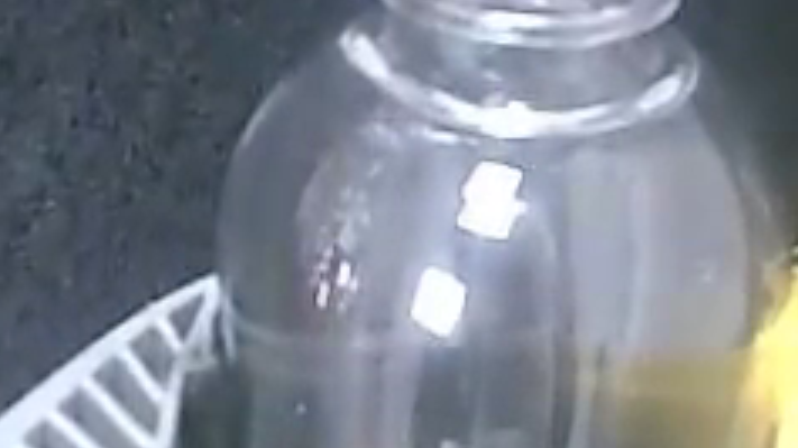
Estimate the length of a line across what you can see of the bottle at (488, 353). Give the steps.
Physical size: about 3.6 cm
Endpoints: (230, 353), (745, 353)
Size in pixels = 745 - 230 = 515 px
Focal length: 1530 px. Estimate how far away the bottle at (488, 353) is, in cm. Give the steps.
Distance = focal length * physical size / size in pixels = 1530 * 3.6 / 515 = 10.7 cm
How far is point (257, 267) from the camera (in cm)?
10.9
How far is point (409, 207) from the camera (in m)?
0.10
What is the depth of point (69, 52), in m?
0.17
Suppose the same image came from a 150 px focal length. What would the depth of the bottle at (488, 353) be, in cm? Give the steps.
Distance = focal length * physical size / size in pixels = 150 * 3.6 / 515 = 1.0 cm
